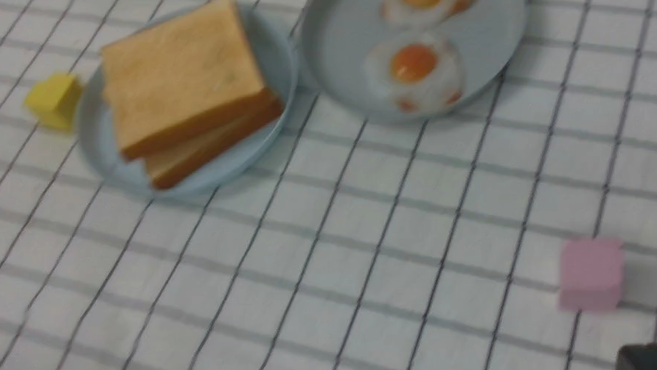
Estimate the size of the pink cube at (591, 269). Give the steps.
Physical size: about 4.6 cm
Endpoints: (590, 310), (593, 238)
Size in the image = sqrt((593 - 590)^2 + (310 - 238)^2) = 72 px
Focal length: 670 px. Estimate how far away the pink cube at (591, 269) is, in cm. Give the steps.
Depth = focal length * physical size / size in the image = 670 * 4.6 / 72 = 42.8 cm
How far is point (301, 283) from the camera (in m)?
0.475
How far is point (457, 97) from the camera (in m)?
0.520
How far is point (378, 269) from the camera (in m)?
0.471
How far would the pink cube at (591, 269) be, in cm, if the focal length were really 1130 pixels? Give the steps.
Depth = focal length * physical size / size in the image = 1130 * 4.6 / 72 = 72.2 cm
